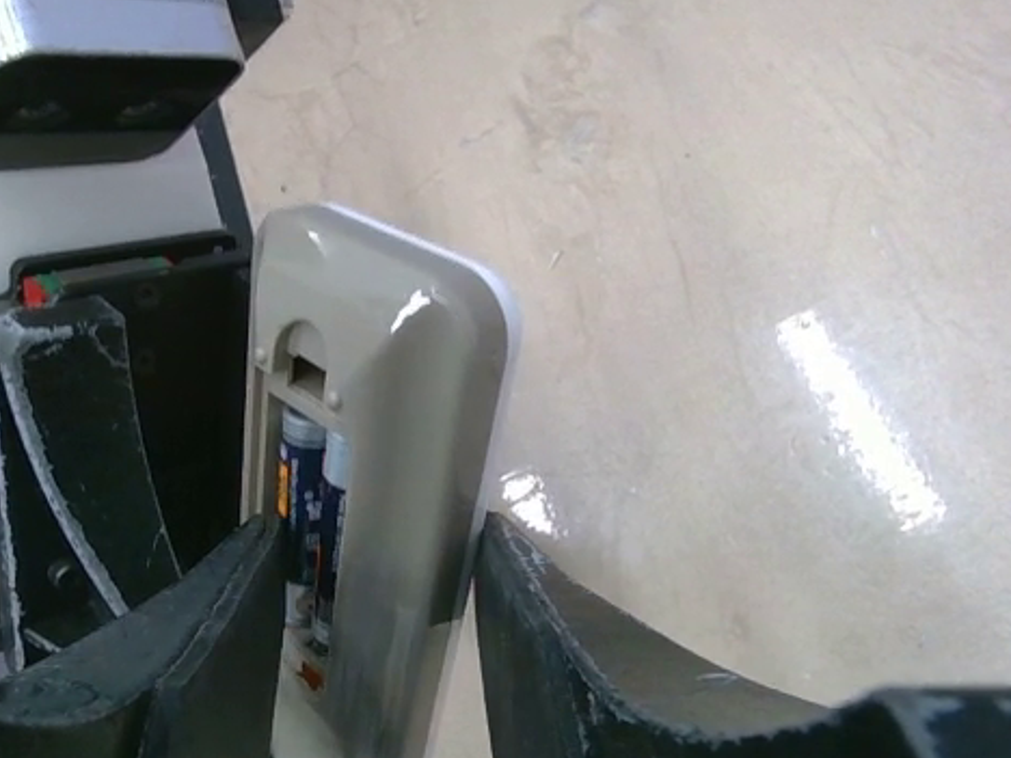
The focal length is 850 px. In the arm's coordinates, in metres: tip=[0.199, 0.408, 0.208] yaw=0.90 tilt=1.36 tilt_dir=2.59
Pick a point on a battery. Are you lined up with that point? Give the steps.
Battery: pixel (305, 437)
Spot straight below the gripper: (378, 529)
Error right in the picture ≈ 0.000 m
Error up in the picture ≈ 0.009 m
Picture right, in the arm's axes = (cos(yaw), sin(yaw)) = (cos(0.90), sin(0.90)) = (0.622, 0.783)
Picture up, in the arm's axes = (-sin(yaw), cos(yaw)) = (-0.783, 0.622)
Move = error right * picture right + error up * picture up = 0.000 * (0.622, 0.783) + 0.009 * (-0.783, 0.622) = (-0.007, 0.006) m
Target = tip + move = (0.199, 0.408) + (-0.007, 0.006) = (0.192, 0.414) m
Length of the move = sqrt((-0.007)^2 + 0.006^2) = 0.009 m
Lined up (within 0.02 m)? 0.009 < 0.02, so yes
